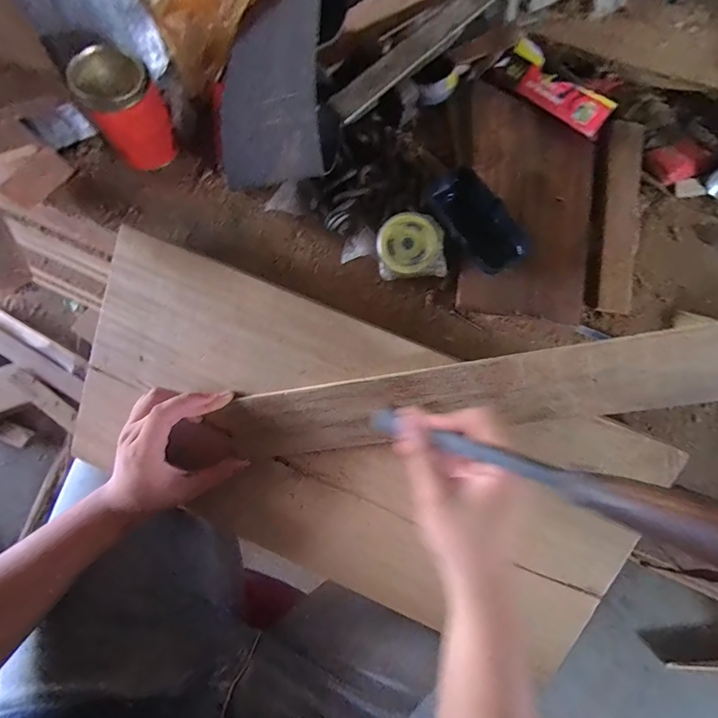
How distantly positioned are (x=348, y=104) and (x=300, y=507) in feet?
1.33

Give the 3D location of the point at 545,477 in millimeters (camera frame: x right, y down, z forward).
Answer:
(116, 74, 243)

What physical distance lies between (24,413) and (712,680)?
5.384 feet

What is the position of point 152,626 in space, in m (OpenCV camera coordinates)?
(-0.198, 0.257, 0.374)

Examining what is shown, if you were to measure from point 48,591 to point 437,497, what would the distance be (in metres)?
0.34

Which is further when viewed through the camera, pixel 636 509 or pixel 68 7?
pixel 68 7

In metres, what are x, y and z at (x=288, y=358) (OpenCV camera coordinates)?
(-0.068, -0.001, 0.374)

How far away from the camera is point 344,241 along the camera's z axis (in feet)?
1.34

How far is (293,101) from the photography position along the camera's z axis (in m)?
0.35

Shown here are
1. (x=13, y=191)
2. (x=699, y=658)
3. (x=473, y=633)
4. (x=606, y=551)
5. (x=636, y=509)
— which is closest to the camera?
(x=636, y=509)

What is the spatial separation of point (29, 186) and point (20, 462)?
0.79 meters

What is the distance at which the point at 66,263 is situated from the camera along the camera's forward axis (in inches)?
29.65

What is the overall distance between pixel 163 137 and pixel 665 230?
55.1 cm

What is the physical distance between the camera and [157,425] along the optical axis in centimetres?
34.4

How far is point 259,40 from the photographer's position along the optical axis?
15.09 inches

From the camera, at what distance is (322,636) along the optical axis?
1.344 feet

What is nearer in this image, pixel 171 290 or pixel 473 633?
pixel 473 633

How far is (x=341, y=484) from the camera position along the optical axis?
0.39 metres

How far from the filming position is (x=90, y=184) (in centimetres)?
43.0

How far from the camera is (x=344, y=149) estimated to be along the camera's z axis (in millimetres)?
402

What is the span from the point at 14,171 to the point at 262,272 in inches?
10.28

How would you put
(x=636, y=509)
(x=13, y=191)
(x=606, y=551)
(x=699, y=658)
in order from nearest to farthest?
(x=636, y=509) → (x=606, y=551) → (x=13, y=191) → (x=699, y=658)

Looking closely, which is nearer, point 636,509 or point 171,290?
point 636,509
